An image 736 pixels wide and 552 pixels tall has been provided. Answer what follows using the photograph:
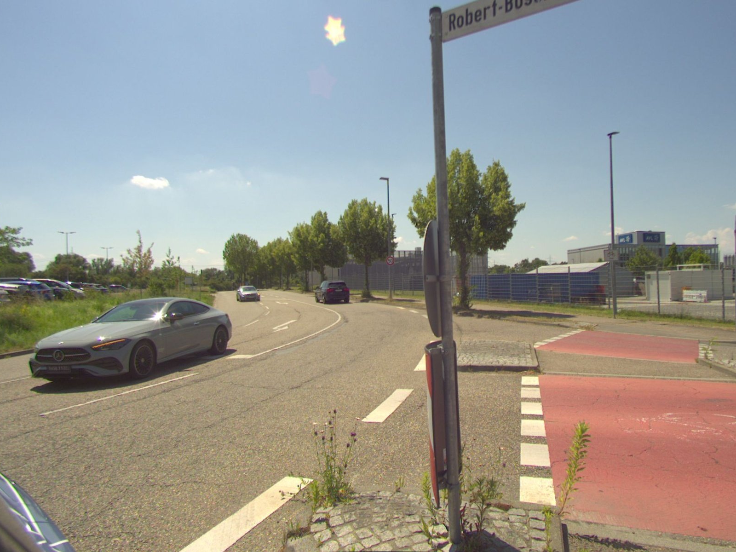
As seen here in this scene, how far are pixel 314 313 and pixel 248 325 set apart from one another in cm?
613

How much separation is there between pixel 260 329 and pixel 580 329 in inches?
463

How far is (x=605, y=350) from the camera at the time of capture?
381 inches

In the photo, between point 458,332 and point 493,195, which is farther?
point 493,195

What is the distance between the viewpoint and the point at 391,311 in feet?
83.1

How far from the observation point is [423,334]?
13.9m

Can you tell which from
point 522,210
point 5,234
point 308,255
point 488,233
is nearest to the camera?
point 5,234

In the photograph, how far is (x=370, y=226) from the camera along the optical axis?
33.7 meters

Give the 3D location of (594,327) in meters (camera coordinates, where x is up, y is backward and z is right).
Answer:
(-1.61, -14.59, 7.34)

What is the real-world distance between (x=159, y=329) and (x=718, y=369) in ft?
31.9

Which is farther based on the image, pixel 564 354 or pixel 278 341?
pixel 278 341

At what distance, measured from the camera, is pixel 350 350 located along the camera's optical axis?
36.4 ft

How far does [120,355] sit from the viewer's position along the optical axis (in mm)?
8211

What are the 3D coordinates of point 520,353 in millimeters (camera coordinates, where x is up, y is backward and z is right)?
(-1355, -8223, 2767)

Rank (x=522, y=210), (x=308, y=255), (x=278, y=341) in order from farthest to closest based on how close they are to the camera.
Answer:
(x=308, y=255) → (x=522, y=210) → (x=278, y=341)

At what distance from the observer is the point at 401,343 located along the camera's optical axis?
39.0 feet

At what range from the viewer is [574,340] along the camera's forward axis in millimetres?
11629

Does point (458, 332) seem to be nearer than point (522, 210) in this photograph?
Yes

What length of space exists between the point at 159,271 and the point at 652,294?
158 feet

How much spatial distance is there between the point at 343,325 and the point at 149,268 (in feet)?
59.2

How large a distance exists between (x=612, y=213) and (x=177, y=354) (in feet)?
57.4

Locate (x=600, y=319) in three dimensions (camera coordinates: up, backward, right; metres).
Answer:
(-1.65, -17.68, 9.13)

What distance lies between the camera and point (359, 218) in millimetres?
35641
